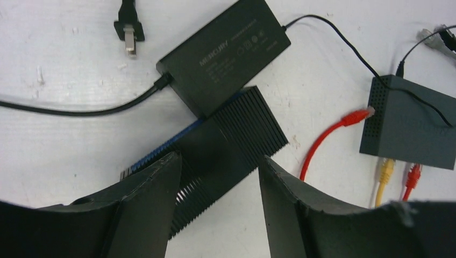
how far forward must the claw go to be level with the black adapter at (214, 63)
A) 141 mm
B) 78 mm
B
The yellow plug at (386, 170), left or right of the fingertips, and how much?
A) left 208 mm
B) right 208 mm
B
Which way, and how far, should the hand shift sideways to be centered on the small black plug at (127, 26)?
A) right 70 mm
B) left 70 mm
B
How far does the black adapter at (214, 63) sit to either side of the jaws?
Left 6 mm.
